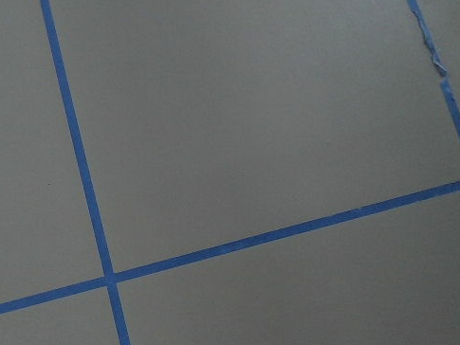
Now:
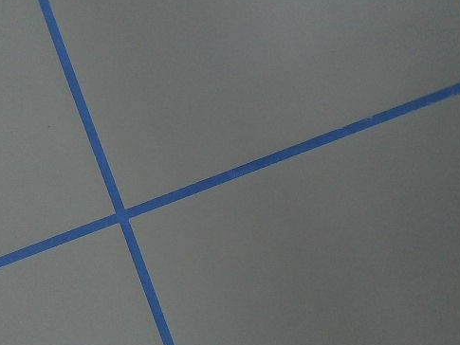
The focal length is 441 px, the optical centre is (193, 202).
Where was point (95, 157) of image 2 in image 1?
[90, 219]
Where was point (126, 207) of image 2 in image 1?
[115, 271]
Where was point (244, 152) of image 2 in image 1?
[236, 228]
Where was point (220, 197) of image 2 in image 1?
[209, 271]
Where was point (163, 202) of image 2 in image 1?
[152, 270]
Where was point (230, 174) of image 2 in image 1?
[220, 249]
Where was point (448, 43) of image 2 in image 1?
[434, 146]
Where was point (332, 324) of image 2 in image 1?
out of view
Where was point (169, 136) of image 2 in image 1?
[165, 205]
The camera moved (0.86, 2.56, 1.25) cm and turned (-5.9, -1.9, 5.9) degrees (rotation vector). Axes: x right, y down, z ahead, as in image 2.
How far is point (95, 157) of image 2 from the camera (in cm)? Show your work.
In image 1: (90, 219)
Lens distortion: small
Corrected for the turn = (90, 219) rotated by (5.9, 1.9, -5.9) degrees = (105, 183)
Shift in y = 183 − 157 = 26 px
Pixels from centre = 183 − 202 = -19 px
Depth = (focal length × move down − pixels from centre × move ahead) ÷ shift = (441 × 2.56 − (-19) × 1.25) ÷ 26 = (1128.96 − (-23.75)) ÷ 26 = 1152.71 ÷ 26 = 44.3 cm
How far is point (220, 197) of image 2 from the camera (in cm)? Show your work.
In image 1: (209, 271)
Lens distortion: small
Corrected for the turn = (209, 271) rotated by (5.9, 1.9, -5.9) degrees = (228, 222)
Shift in y = 222 − 197 = 25 px
Pixels from centre = 222 − 202 = 20 px
Depth = (focal length × move down − pixels from centre × move ahead) ÷ shift = (441 × 2.56 − 20 × 1.25) ÷ 25 = (1128.96 − 25) ÷ 25 = 1103.96 ÷ 25 = 44.2 cm
